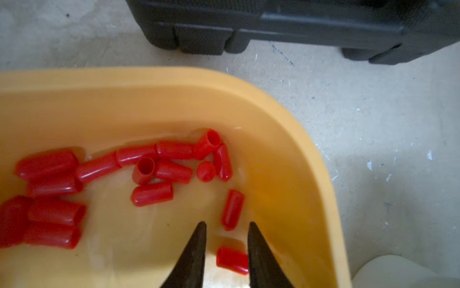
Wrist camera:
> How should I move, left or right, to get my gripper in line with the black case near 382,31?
right
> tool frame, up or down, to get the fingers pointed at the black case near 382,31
up
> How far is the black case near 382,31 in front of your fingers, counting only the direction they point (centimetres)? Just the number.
6.1
